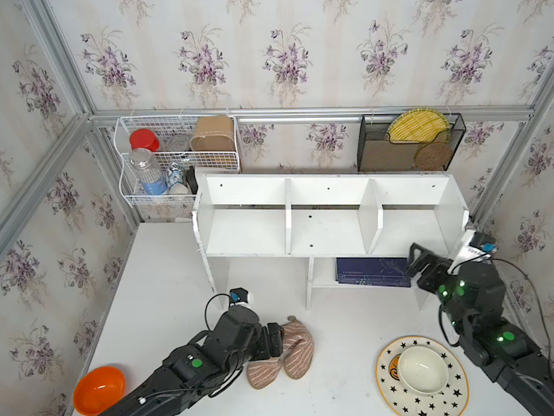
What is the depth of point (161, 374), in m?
0.535
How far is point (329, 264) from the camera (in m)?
0.956
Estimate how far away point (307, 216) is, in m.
0.891
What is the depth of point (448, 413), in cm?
81.4
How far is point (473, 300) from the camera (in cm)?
55.7
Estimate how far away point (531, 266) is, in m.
1.038
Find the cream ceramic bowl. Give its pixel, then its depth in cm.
(422, 369), 87.9 cm
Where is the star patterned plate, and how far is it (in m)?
(439, 410), 0.821 m
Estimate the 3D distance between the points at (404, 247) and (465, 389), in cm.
36.7
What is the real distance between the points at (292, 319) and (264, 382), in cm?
18.7
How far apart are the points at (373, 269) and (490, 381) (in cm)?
40.8
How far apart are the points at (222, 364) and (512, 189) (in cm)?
101.9
